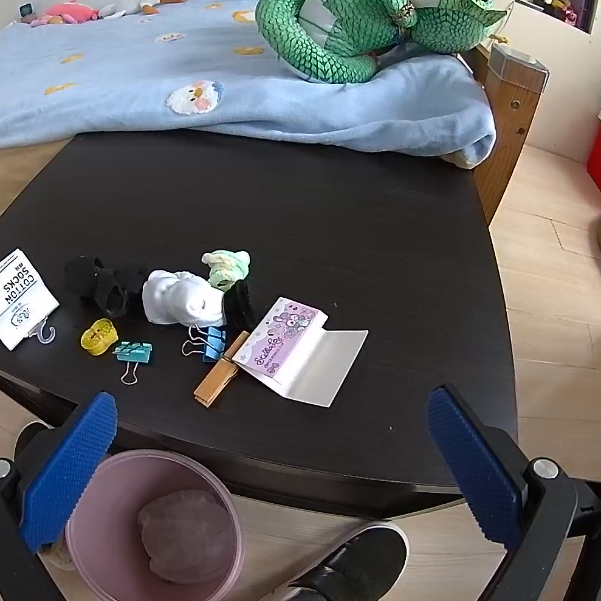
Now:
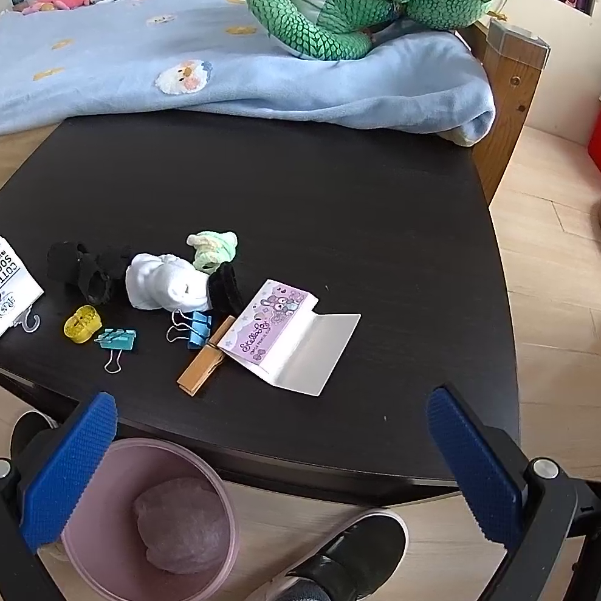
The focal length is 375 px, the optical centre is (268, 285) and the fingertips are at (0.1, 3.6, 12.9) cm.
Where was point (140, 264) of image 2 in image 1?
[157, 280]
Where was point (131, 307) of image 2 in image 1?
[147, 321]
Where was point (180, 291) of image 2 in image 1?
[197, 307]
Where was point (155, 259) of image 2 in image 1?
[171, 276]
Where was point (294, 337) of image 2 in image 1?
[305, 352]
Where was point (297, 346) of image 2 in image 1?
[308, 360]
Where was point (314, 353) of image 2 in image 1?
[324, 367]
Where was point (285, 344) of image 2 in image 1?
[296, 358]
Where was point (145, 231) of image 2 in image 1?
[159, 246]
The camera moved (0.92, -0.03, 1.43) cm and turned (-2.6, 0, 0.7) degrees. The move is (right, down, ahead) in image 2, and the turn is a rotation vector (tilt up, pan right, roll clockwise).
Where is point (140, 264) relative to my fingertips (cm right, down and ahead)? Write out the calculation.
In image 1: (157, 280)
Lens distortion: too large to triangulate
Depth by eye ~ 26.7 cm
Right of the camera ~ -9.5 cm
Down from the camera ~ -1.6 cm
From the fingertips = (right, down, depth) - fingertips = (-9.5, -1.6, 26.7) - (0.1, 3.6, 12.9) = (-9.6, -5.2, 13.8) cm
Would closing now pinch that exact spot? no
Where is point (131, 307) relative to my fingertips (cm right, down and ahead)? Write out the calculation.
In image 1: (147, 321)
Lens distortion: too large to triangulate
Depth by eye ~ 28.0 cm
Right of the camera ~ -10.8 cm
Down from the camera ~ 1.7 cm
From the fingertips = (right, down, depth) - fingertips = (-10.8, 1.7, 28.0) - (0.1, 3.6, 12.9) = (-10.9, -1.9, 15.1) cm
Would closing now pinch that exact spot? no
